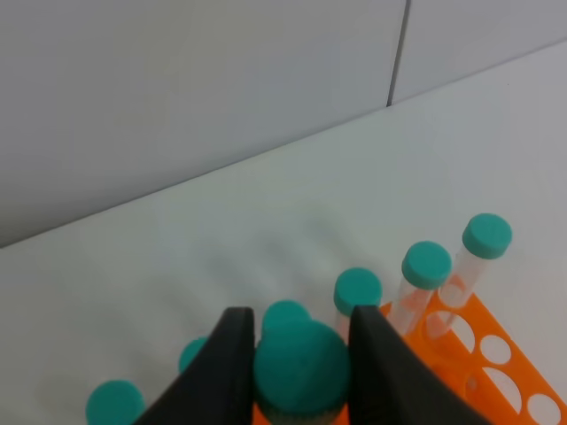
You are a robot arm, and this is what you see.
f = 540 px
- how far between the spot at <521, 137> and the spot at <375, 108>
Measure in inches. Tell me briefly.
- Roughly 5.3 inches in a straight line.
- Next: the test tube seen at <300, 368> or the spot at <407, 96>, which is closer to the camera? Tell me briefly.
- The test tube seen at <300, 368> is the nearer one.
- Give me the direct distance from the spot at <407, 96> to the test tube seen at <300, 368>. Measure in inches. Tell me briefly.
- It comes to 18.2 inches.
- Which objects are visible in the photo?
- Capped tubes, an orange rack and black gripper fingers
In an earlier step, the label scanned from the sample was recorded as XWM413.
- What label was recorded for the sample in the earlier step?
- XWM413
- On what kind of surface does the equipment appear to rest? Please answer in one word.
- Table
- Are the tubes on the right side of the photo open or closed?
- They are closed.
